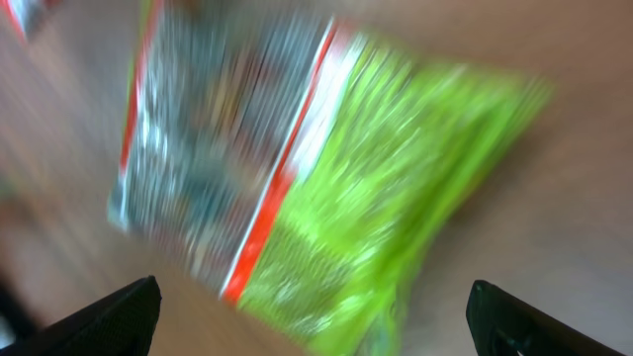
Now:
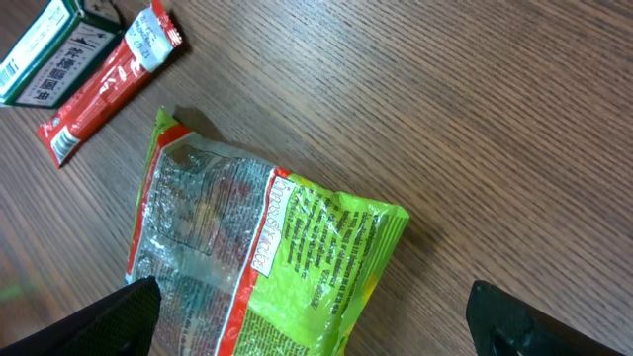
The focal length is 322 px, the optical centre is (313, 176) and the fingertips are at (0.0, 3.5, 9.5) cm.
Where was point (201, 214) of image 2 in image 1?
[219, 100]
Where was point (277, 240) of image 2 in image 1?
[321, 139]
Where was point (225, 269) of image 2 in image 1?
[249, 171]
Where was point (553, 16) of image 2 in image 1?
out of view
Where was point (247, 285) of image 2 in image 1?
[277, 193]
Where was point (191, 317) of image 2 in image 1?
[204, 226]
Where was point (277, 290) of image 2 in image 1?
[318, 196]
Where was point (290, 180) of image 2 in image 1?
[348, 54]
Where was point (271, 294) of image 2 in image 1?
[309, 201]
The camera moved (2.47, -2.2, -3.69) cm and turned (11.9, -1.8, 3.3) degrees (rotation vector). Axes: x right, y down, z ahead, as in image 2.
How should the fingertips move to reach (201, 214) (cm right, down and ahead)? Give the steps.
Same point in image 1: (219, 100)
Lens distortion: small
With the camera's turn undone = (219, 100) rotated by (-11.9, 1.8, -3.3) degrees = (230, 174)
Shift in y = 174 - 214 = -40 px
Pixels from centre = 174 - 176 = -2 px
Depth = (focal length * move down - pixels from centre * move ahead) / shift = (322 * (-2.2) - (-2) * (-3.69)) / (-40) = (-708.4 - 7.38) / (-40) = -715.78 / (-40) = 17.9 cm
Right of the camera = (x - centre x) * depth / focal length = (201 - 313) * 17.9 / 322 = -6.2 cm
Down from the camera = (y - centre y) * depth / focal length = (214 - 176) * 17.9 / 322 = 2.1 cm
From the fingertips = (right, down, depth) - fingertips = (-6.2, 2.1, 17.9) - (0.0, 3.5, 9.5) = (-6.2, -1.4, 8.4) cm
If I closed now, would that point be between the fingertips? no
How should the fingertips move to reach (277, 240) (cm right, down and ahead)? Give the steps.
Same point in image 1: (321, 139)
Lens distortion: small
With the camera's turn undone = (321, 139) rotated by (-11.9, 1.8, -3.3) degrees = (331, 205)
Shift in x = 331 - 277 = 54 px
Pixels from centre = 331 - 313 = 18 px
Depth = (focal length * move right - pixels from centre * move ahead) / shift = (322 * 2.47 - 18 * (-3.69)) / 54 = (795.34 - (-66.42)) / 54 = 861.76 / 54 = 16.0 cm
Right of the camera = (x - centre x) * depth / focal length = (277 - 313) * 16.0 / 322 = -1.8 cm
Down from the camera = (y - centre y) * depth / focal length = (240 - 176) * 16.0 / 322 = 3.2 cm
From the fingertips = (right, down, depth) - fingertips = (-1.8, 3.2, 16.0) - (0.0, 3.5, 9.5) = (-1.8, -0.3, 6.5) cm
If I closed now, would that point be between the fingertips? no
